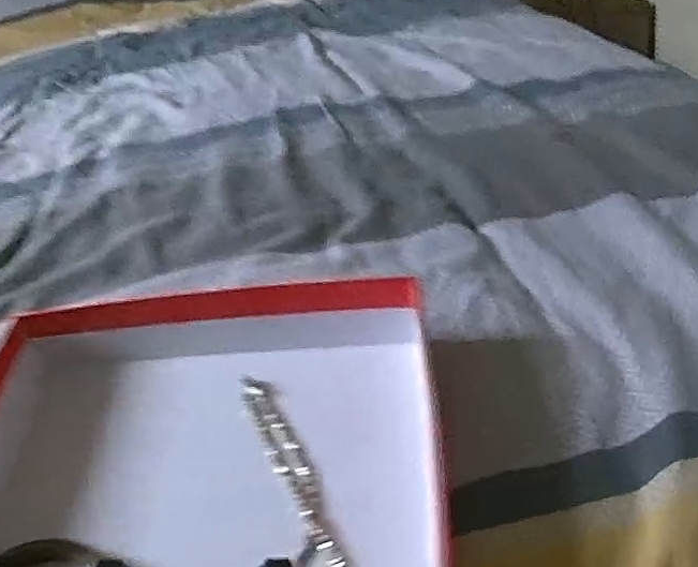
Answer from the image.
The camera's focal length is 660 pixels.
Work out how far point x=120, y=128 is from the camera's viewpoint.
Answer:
66.0 centimeters
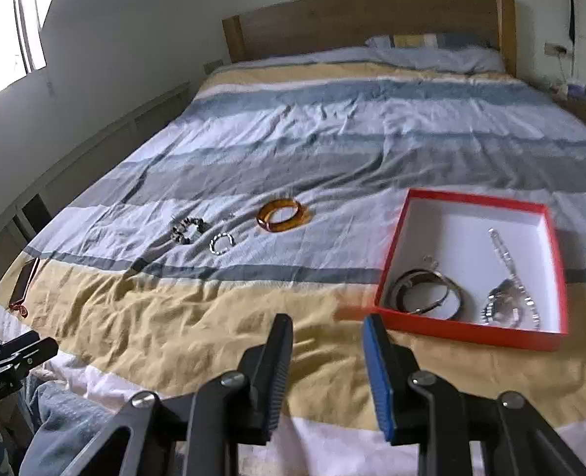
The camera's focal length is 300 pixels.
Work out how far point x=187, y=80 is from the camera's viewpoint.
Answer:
202.5 centimeters
